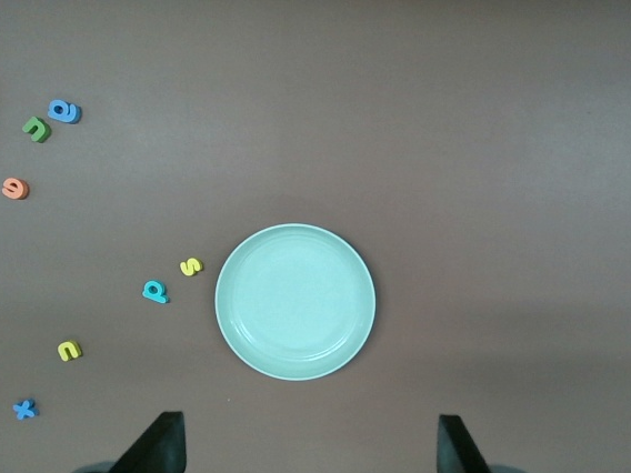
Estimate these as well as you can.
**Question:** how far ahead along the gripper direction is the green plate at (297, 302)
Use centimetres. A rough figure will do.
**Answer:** The remaining forward travel before the fingers are even with the green plate at (297, 302) is 39 centimetres.

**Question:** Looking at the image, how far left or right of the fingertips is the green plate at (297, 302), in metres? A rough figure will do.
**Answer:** For the fingers to line up with the green plate at (297, 302), the hand should shift 0.05 metres left.

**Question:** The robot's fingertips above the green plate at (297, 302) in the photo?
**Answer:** No.

